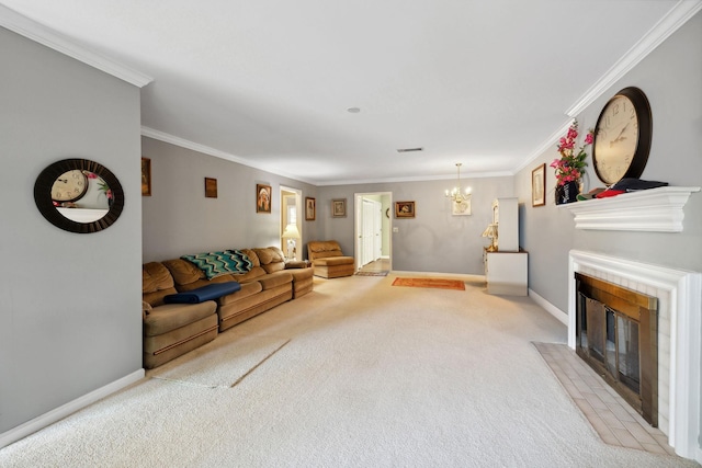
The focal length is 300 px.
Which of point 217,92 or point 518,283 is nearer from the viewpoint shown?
point 217,92

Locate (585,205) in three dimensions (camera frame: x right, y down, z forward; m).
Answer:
(1.98, -0.24, 2.51)

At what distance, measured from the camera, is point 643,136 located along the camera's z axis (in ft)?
6.50

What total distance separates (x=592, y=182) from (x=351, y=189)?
5647 mm

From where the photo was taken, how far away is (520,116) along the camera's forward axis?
131 inches

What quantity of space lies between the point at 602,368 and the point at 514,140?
3080 mm

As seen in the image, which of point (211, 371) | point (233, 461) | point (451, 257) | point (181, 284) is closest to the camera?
point (233, 461)

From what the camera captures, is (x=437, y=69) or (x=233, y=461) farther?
(x=437, y=69)

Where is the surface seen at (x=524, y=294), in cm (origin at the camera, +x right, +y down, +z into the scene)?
(301, 105, 514)

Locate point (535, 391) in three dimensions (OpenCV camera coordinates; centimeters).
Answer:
(138, 118, 222)

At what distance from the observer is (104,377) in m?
2.19

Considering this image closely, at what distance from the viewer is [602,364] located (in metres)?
2.40

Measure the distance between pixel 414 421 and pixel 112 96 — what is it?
10.3 feet

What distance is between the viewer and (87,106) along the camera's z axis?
208cm

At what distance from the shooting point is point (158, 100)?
284 cm

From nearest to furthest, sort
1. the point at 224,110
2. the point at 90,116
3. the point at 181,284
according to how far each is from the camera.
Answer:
the point at 90,116
the point at 224,110
the point at 181,284

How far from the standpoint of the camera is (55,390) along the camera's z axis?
191 centimetres

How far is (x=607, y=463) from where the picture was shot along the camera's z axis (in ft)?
5.10

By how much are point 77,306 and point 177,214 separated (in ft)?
7.40

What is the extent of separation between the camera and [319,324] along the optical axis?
3748 mm

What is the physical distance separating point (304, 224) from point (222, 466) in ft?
19.9

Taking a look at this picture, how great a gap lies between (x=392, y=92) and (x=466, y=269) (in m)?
5.26

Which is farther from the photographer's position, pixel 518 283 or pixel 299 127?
pixel 518 283
